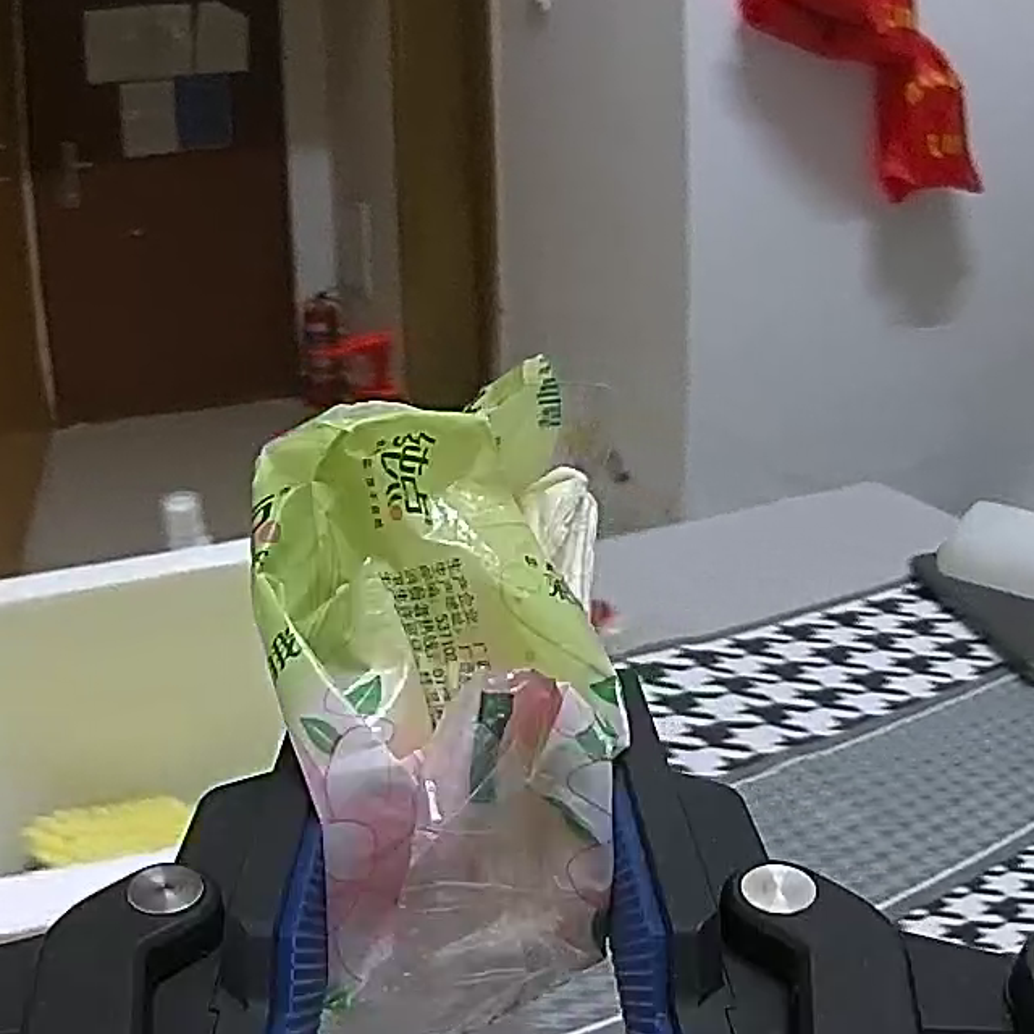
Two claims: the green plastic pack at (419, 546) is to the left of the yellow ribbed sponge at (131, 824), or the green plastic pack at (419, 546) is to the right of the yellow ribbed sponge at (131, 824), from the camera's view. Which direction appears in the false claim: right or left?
left

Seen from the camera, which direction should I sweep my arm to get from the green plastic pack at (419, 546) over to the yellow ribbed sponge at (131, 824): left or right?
left

